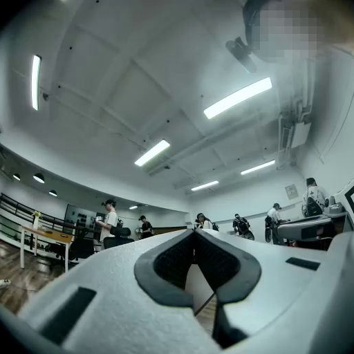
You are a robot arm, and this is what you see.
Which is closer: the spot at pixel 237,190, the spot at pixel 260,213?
the spot at pixel 260,213
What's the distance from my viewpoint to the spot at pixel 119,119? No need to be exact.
~2.5 m
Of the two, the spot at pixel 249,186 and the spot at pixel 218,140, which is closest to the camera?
the spot at pixel 218,140
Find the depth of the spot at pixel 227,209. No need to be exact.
~4.3 m
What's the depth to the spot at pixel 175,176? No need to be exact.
~4.8 m
